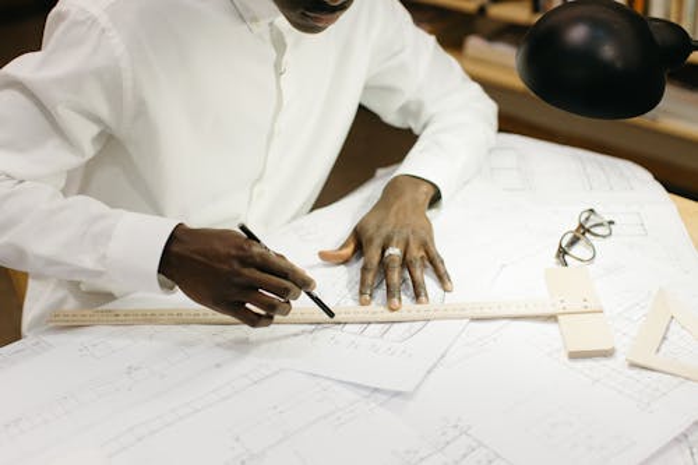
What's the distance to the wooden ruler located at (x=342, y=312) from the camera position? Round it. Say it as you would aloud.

one hundred thirty-four centimetres

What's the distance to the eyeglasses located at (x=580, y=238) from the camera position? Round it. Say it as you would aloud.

one hundred forty-six centimetres

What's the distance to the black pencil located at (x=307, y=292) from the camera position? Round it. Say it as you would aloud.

one hundred thirty-two centimetres

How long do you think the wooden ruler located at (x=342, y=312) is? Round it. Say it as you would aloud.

sixty-four centimetres

